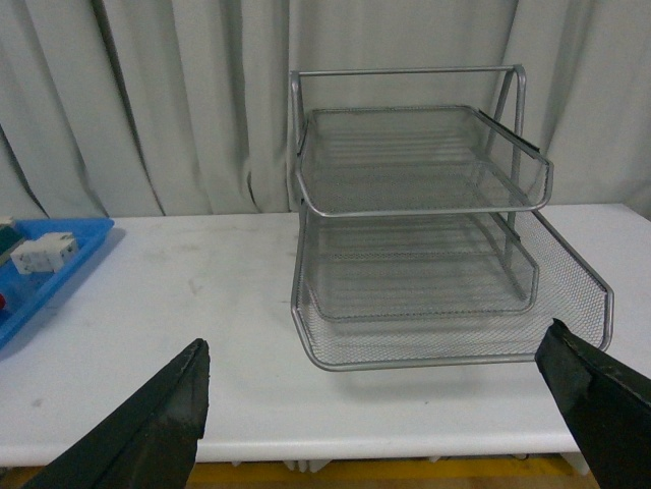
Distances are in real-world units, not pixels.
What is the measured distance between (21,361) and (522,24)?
793mm

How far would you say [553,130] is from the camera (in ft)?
2.237

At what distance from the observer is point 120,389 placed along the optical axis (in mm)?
427

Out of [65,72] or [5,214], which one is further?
[5,214]

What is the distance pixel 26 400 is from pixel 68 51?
19.06 inches

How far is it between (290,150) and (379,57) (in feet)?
0.660

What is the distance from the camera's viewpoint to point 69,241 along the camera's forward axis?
0.619 m

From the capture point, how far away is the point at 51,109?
64.0cm

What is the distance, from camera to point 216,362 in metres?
0.455

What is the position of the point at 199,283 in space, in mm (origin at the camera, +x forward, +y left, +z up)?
(586, 182, -50)

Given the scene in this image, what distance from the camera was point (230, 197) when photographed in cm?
74.0

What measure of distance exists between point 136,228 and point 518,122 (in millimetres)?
642

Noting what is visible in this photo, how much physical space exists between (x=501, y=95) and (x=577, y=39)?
0.574ft

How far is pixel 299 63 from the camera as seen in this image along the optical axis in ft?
1.990

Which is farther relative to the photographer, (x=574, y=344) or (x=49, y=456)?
(x=49, y=456)

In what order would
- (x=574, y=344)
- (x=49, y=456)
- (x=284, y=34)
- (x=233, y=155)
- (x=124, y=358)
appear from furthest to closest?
(x=233, y=155) > (x=284, y=34) > (x=124, y=358) > (x=49, y=456) > (x=574, y=344)

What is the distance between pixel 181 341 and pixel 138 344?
0.167 ft

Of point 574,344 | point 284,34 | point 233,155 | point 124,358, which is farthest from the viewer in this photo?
point 233,155

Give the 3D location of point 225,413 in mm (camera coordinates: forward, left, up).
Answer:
(398, 99, -161)

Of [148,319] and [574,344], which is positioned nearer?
[574,344]

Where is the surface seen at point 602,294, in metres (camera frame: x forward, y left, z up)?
(0.323, -0.223, -0.037)

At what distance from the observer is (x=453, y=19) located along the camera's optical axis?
23.38 inches

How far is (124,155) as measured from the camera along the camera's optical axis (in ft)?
2.268
